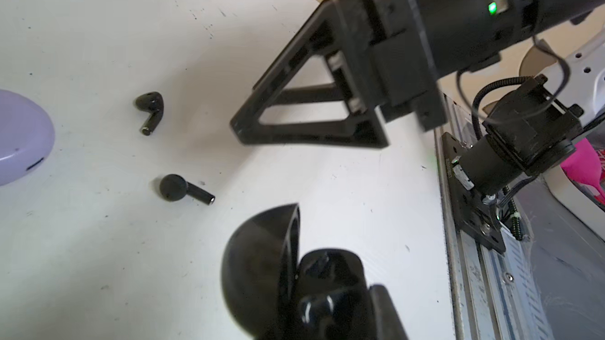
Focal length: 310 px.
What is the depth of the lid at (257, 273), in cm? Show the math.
Actual span: about 3.2 cm
Edges: (249, 335), (266, 210)
Span in the image = sqrt((266 - 249)^2 + (335 - 210)^2) = 126 px
Depth = focal length * actual span / span in the image = 310 * 3.2 / 126 = 7.9 cm
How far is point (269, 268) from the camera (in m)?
0.076
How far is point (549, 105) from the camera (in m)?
0.325
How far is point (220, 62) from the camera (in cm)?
29.9
